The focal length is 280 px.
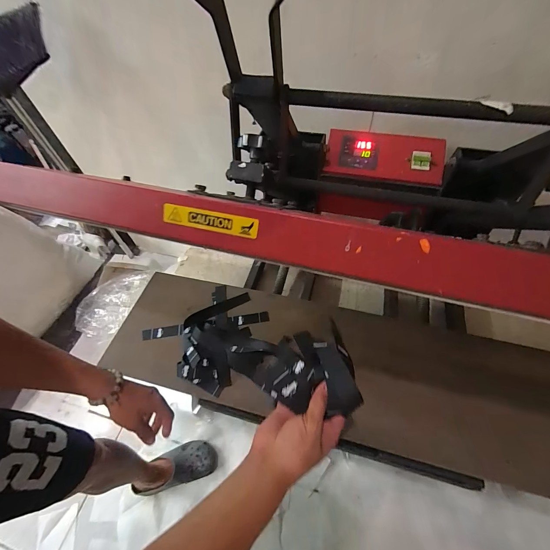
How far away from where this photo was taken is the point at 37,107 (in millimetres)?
934

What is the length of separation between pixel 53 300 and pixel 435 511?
5.443 ft

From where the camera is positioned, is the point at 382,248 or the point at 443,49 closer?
the point at 382,248

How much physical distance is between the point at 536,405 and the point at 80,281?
169.7 cm

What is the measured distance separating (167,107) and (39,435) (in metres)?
0.919

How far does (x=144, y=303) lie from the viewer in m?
0.702

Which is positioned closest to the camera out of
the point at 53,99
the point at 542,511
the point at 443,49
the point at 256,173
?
the point at 256,173

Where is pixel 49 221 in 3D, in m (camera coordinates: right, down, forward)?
(-1.431, -0.337, 1.770)

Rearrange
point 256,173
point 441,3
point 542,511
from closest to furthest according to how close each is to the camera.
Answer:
point 256,173, point 441,3, point 542,511

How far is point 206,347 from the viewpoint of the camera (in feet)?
1.957

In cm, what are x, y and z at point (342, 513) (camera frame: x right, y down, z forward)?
(20.5, 72.5, 84.9)

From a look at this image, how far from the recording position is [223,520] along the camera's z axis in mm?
263

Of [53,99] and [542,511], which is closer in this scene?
[542,511]

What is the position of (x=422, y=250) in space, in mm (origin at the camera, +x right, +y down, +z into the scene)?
(138, -23, 261)

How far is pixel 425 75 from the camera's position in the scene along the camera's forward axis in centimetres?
63.9

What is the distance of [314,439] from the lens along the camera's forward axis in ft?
1.013

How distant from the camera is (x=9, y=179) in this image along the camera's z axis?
352 mm

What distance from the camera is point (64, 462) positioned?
51.9cm

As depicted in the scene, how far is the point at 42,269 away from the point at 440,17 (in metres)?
1.554

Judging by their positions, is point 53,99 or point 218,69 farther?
point 53,99

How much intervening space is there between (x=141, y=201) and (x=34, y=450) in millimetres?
483

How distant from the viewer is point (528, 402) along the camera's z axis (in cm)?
52.1

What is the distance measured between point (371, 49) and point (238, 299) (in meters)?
0.627
